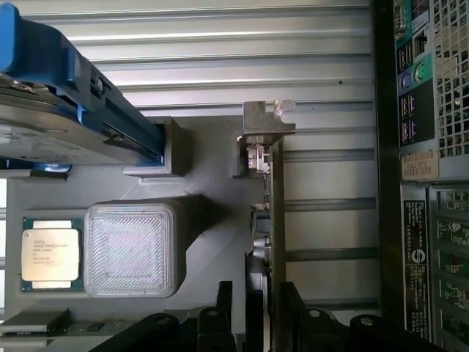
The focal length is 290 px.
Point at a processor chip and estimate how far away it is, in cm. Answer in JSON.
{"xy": [49, 249], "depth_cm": 20.8}
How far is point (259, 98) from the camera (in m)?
0.236
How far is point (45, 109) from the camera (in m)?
0.091
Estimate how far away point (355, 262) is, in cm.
22.8
